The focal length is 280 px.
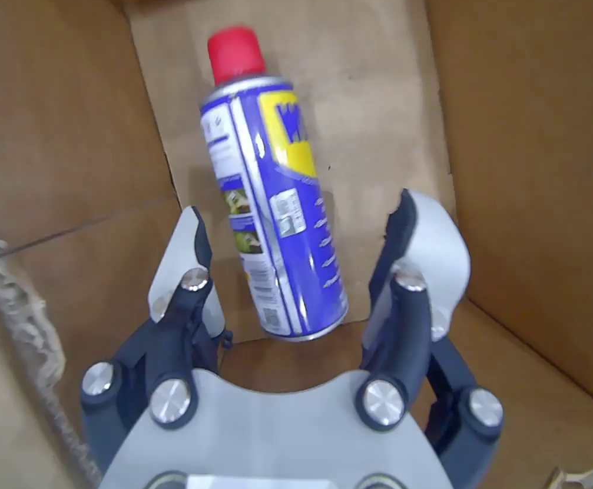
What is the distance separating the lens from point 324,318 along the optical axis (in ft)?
0.57

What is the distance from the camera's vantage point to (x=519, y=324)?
19.0cm

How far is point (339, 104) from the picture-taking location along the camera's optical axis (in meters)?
0.21

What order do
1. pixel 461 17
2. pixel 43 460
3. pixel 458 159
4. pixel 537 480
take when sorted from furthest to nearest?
pixel 458 159 > pixel 461 17 > pixel 537 480 > pixel 43 460

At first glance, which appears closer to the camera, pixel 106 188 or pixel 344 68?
pixel 106 188

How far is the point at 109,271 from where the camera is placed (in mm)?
129

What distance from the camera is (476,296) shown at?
0.23 m

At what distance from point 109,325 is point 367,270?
0.19 meters

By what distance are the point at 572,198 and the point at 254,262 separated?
16.8 centimetres

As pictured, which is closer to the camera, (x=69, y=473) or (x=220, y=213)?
(x=69, y=473)

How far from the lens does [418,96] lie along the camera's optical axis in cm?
21.0

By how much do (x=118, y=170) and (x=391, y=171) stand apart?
193 mm

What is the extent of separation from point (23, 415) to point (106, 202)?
0.296 feet

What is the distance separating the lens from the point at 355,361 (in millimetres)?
215

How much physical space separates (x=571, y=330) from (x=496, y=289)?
0.184 feet

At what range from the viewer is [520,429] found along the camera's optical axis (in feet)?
0.47

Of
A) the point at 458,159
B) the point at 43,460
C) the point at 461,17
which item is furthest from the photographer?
the point at 458,159

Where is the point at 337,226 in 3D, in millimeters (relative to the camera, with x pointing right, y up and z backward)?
(31, 14, -238)

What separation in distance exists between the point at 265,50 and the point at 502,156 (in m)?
0.18

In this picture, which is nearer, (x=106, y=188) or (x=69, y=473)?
(x=69, y=473)

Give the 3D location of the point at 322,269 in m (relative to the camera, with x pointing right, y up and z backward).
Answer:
(0.014, -0.015, -0.171)

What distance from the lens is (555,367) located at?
16.8 centimetres

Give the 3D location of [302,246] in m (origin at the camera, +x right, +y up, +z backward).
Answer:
(0.001, -0.002, -0.163)
